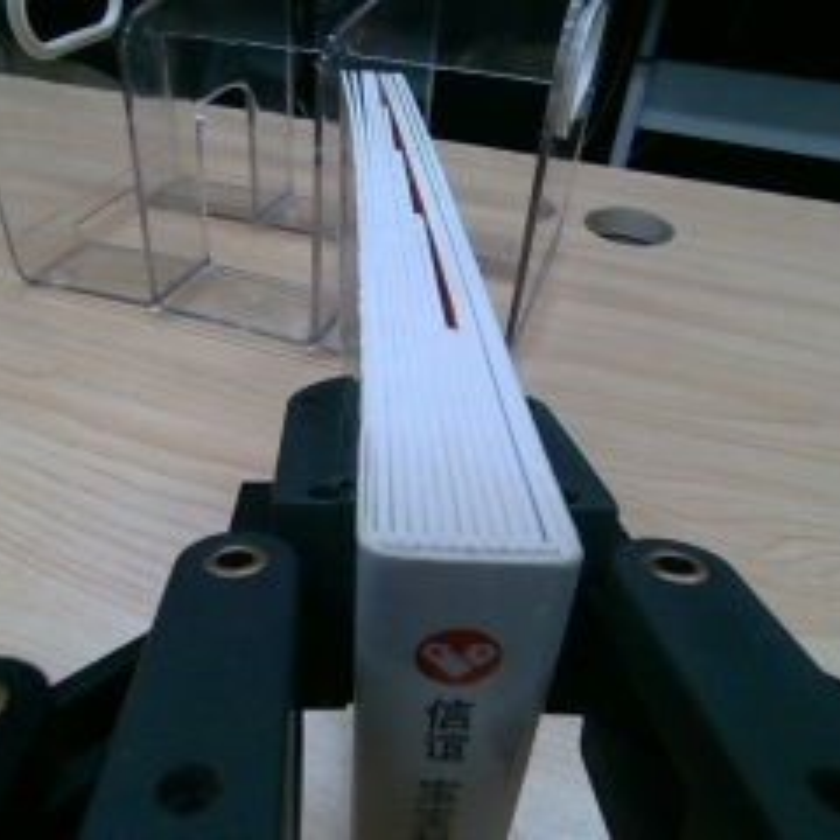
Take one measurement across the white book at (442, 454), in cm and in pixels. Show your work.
Physical size: about 1.9 cm
Opposite edges: (358, 456), (544, 452)
Apparent size = sqrt((544 - 358)^2 + (456 - 452)^2) = 186 px
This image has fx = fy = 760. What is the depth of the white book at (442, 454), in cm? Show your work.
Distance = focal length * physical size / apparent size = 760 * 1.9 / 186 = 7.8 cm
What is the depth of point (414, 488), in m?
0.07
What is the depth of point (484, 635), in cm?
7.1
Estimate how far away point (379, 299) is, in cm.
11.3
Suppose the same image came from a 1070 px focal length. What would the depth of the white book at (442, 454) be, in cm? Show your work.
Distance = focal length * physical size / apparent size = 1070 * 1.9 / 186 = 10.9 cm
